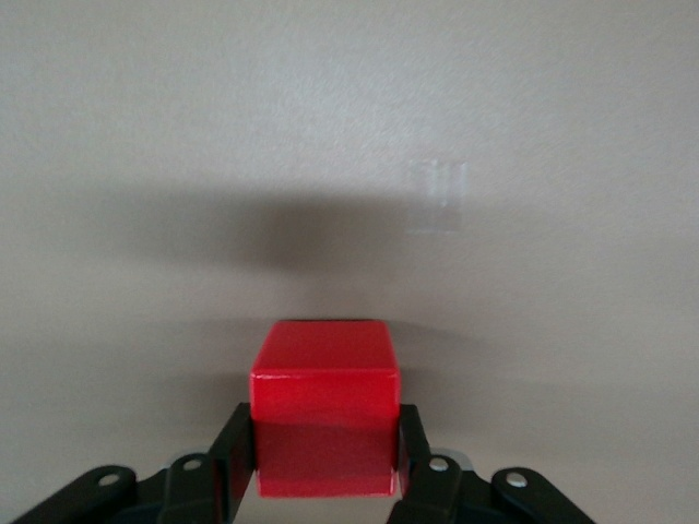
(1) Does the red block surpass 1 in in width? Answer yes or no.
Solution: Yes.
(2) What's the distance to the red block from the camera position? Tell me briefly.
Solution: About 5.6 in.
